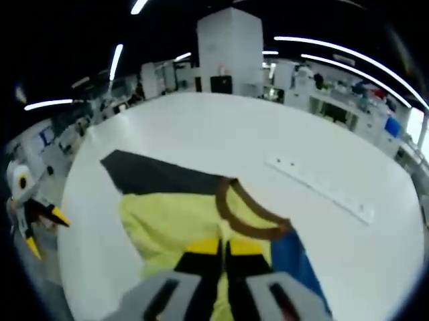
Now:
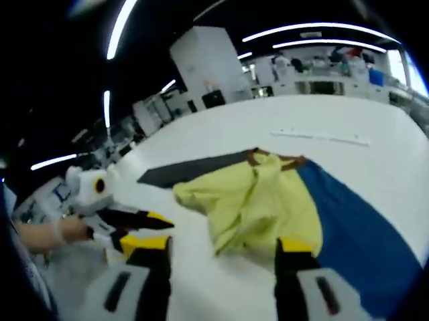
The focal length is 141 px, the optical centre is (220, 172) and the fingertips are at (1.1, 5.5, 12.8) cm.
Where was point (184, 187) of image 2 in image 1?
[131, 204]
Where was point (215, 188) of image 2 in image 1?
[160, 230]
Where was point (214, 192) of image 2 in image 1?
[156, 240]
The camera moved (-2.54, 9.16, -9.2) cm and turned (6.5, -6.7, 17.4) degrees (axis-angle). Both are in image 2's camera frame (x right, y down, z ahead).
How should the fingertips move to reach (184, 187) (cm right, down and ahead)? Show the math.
Same point in image 1: (131, 204)
Lens distortion: too large to triangulate
Estimated depth ≈ 32.4 cm
Right of the camera ≈ -8.7 cm
Down from the camera ≈ 3.6 cm
From the fingertips = (right, down, depth) − fingertips = (-8.7, 3.6, 32.4) − (1.1, 5.5, 12.8) = (-9.8, -1.9, 19.6) cm
Is that point where the fingertips would close? no
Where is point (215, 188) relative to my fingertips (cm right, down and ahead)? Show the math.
Same point in image 1: (160, 230)
Lens distortion: too large to triangulate
Estimated depth ≈ 26.6 cm
Right of the camera = (x − centre x) × depth / focal length = (215 − 220) × 26.6 / 141 = -0.9 cm
Down from the camera = (y − centre y) × depth / focal length = (188 − 172) × 26.6 / 141 = 3.0 cm
From the fingertips = (right, down, depth) − fingertips = (-0.9, 3.0, 26.6) − (1.1, 5.5, 12.8) = (-2.0, -2.5, 13.8) cm
Is that point where the fingertips would close? no
